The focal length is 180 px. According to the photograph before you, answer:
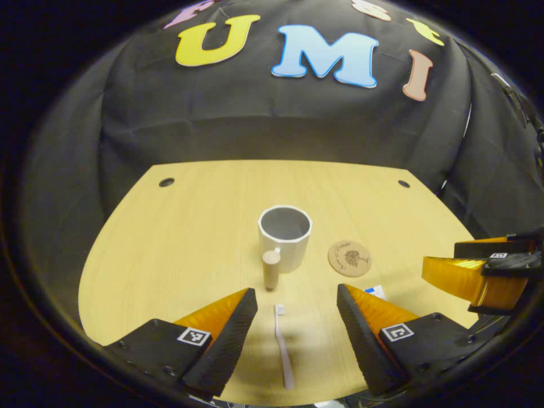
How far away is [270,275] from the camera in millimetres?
231

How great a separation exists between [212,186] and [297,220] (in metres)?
0.361

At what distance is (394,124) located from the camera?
56.1 cm

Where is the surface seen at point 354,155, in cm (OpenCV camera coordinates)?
(35.3, -24.2, 70.3)

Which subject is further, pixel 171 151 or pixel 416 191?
pixel 171 151

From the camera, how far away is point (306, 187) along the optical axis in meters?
0.564

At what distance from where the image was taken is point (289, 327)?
8.60 inches

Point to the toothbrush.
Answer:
(283, 347)

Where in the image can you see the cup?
[285, 237]

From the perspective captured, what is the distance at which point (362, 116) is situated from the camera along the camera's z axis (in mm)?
578

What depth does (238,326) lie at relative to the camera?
91 mm

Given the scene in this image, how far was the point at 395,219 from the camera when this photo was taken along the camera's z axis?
435 mm

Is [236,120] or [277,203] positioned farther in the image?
[236,120]

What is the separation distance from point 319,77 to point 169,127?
653 millimetres

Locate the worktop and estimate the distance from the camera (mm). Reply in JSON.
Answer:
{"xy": [181, 238], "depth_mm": 377}

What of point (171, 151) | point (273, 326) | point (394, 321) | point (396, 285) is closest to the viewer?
point (394, 321)

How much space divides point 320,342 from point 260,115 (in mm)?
767

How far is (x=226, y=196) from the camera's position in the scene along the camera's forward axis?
519 mm

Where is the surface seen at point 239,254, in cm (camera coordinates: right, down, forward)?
(-6.6, 11.4, 34.8)

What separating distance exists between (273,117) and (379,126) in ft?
1.425
